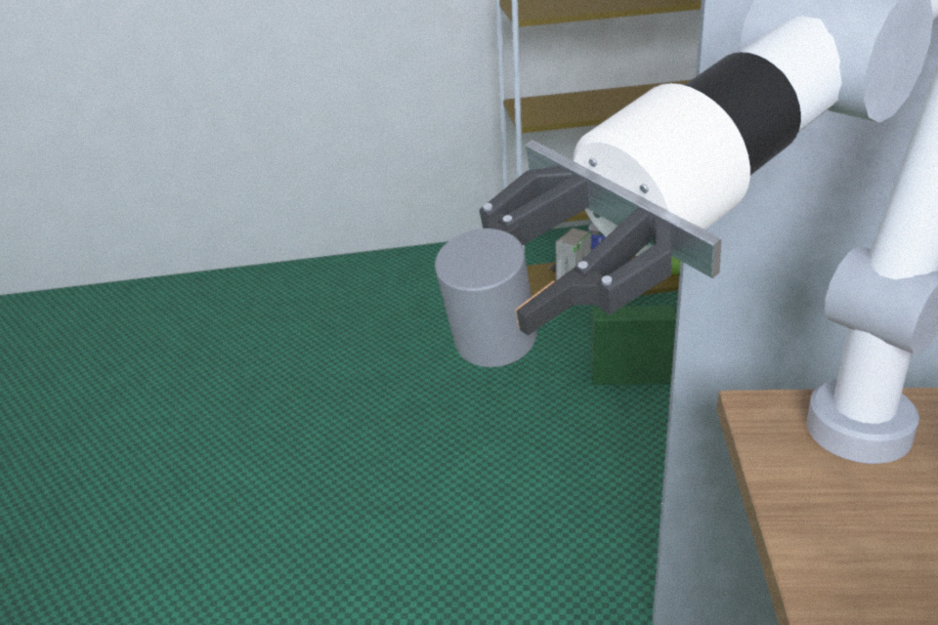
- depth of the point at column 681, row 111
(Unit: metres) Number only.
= 0.43
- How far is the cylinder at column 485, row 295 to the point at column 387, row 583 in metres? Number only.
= 1.52
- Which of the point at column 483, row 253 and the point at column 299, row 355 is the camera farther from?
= point at column 299, row 355
